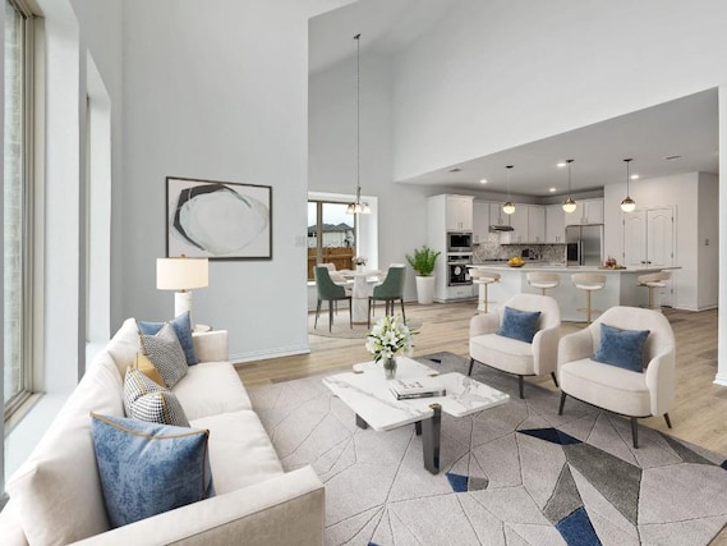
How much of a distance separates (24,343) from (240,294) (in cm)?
232

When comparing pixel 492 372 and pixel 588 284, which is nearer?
pixel 492 372

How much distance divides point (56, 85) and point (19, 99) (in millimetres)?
185

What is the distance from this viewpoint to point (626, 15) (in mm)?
4279

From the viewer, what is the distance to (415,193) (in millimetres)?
8908

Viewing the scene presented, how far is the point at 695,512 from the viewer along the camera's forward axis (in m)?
1.85

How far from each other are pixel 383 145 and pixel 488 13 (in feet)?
10.0

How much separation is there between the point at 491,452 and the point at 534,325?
1.39 metres

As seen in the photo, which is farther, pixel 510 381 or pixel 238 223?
pixel 238 223

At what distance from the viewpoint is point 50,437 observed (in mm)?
1158

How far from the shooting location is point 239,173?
174 inches

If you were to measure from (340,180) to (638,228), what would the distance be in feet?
20.3

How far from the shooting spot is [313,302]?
25.9 ft

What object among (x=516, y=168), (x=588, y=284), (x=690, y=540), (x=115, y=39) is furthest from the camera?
(x=516, y=168)

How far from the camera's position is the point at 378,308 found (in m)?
8.11

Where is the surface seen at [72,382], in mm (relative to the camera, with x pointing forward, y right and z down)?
(2238, -1551, 587)

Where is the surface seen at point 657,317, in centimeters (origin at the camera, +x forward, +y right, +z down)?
(277, 208, 32)

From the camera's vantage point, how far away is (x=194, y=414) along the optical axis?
86.3 inches

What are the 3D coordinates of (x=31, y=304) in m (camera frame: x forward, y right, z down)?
(2.20, -1.73, 0.17)

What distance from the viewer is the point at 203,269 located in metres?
3.39

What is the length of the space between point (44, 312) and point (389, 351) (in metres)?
1.91

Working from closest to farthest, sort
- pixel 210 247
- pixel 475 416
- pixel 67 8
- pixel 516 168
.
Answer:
pixel 67 8 < pixel 475 416 < pixel 210 247 < pixel 516 168

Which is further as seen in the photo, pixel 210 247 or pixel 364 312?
pixel 364 312
